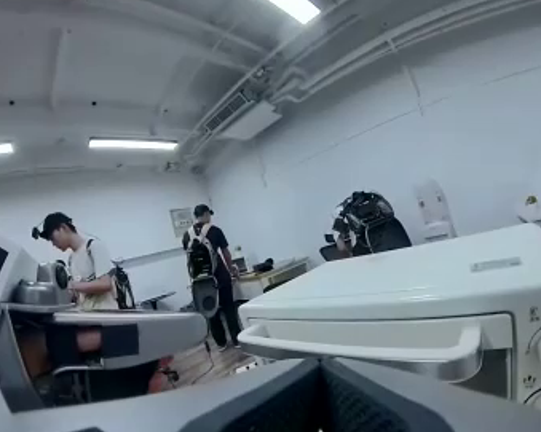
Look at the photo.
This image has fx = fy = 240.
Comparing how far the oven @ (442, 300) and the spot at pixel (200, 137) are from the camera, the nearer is the oven @ (442, 300).
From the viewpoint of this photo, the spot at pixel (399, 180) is 2.5 meters away.
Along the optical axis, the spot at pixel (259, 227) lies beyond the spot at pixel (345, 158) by 1.2 meters.
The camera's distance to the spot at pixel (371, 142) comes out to 2.7 meters.
